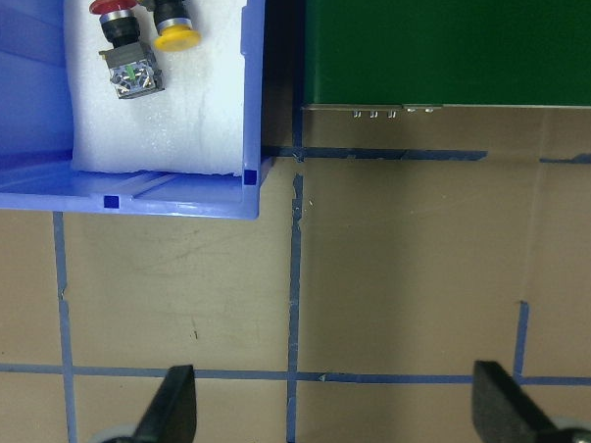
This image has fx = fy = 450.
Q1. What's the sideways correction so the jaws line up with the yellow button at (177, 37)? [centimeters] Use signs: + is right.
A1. -10.9

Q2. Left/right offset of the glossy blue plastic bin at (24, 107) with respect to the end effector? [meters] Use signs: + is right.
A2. -0.229

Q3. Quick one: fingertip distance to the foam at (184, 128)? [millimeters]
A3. 295

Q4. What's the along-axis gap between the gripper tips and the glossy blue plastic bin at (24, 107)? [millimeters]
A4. 214

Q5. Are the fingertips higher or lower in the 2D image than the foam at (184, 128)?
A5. lower

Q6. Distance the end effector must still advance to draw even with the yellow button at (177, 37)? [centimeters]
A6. 22.9

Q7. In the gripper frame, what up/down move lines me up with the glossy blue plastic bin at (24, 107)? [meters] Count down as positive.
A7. -0.117

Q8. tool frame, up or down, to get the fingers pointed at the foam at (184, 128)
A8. up

